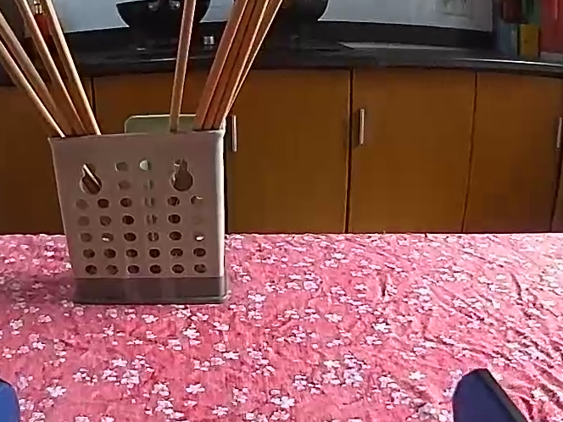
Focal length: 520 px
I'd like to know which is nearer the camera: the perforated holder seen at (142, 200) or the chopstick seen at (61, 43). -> The chopstick.
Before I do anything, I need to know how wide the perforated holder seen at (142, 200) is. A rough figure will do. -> 13 centimetres.
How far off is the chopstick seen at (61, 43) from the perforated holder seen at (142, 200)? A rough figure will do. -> 13 centimetres.
